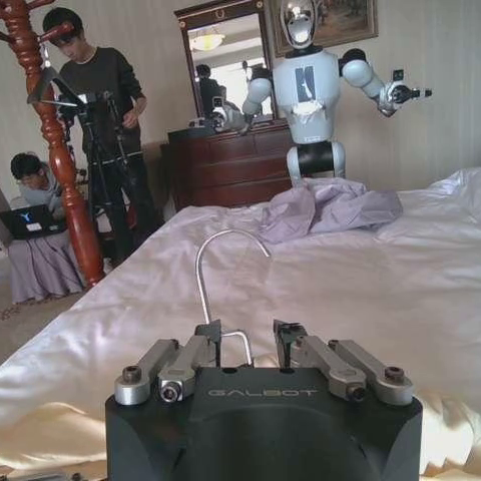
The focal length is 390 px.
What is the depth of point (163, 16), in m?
3.311
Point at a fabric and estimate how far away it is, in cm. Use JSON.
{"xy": [44, 261], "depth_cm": 273.5}
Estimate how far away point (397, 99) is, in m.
1.475
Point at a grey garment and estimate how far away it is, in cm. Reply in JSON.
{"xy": [327, 204], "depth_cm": 124.2}
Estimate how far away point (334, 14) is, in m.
3.064
